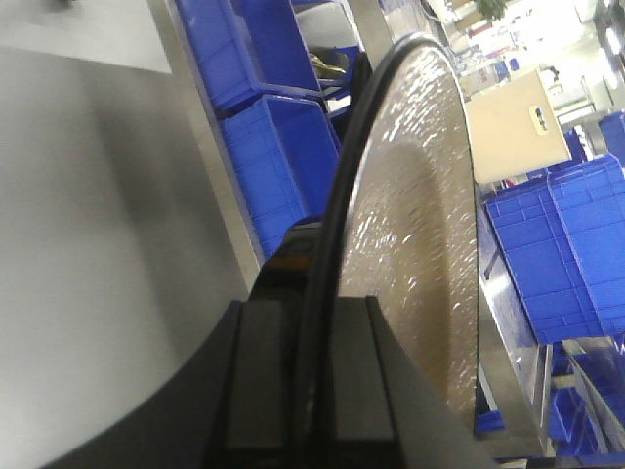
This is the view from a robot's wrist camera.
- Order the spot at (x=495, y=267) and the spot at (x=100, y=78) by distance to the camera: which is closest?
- The spot at (x=495, y=267)
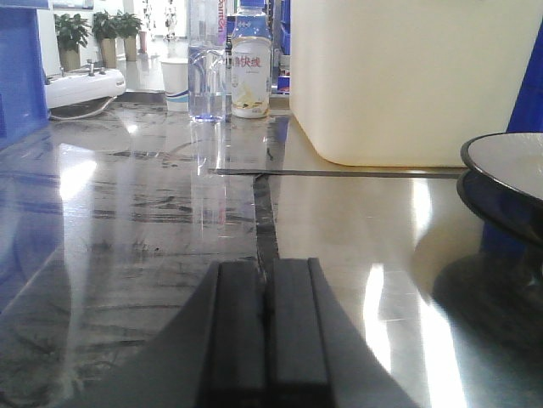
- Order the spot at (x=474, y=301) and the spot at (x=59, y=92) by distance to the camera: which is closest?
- The spot at (x=474, y=301)
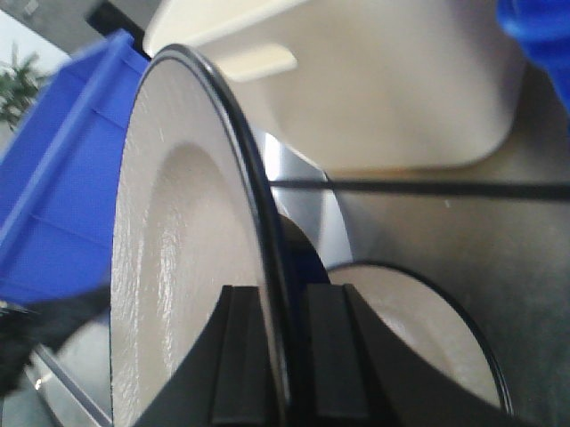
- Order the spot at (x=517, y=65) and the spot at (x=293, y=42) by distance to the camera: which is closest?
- The spot at (x=293, y=42)
